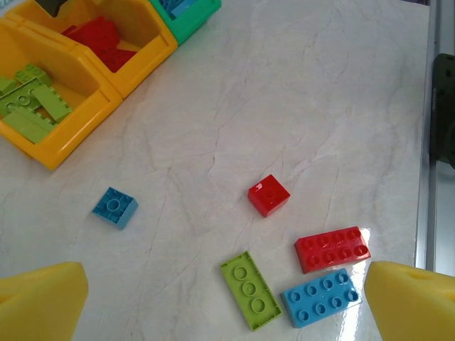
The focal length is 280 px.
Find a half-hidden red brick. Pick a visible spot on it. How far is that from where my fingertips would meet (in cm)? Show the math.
Where the fingertips would meet: at (225, 277), depth: about 9.3 cm
Half-hidden red brick: at (340, 246), depth: about 26.8 cm
Ahead = object depth - fingertip depth = 26.8 - 9.3 = 17.5 cm
Right of the fingertips: about 11.2 cm
Down from the fingertips: about 3.8 cm
Total distance = sqrt(ahead^2 + right^2 + down^2) = sqrt(17.5^2 + 11.2^2 + 3.8^2) = 21.1 cm
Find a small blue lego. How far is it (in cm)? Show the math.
Location: (116, 207)
Edge pixels: (101, 198), (131, 216)
Span in pixels = sqrt((131 - 101)^2 + (216 - 198)^2) = 35 px
Real span: about 3.6 cm
Depth = focal length * real span / span in pixels = 280 * 3.6 / 35 = 28.8 cm
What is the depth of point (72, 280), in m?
0.085
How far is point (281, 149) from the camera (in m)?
0.346
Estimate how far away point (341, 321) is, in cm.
25.4
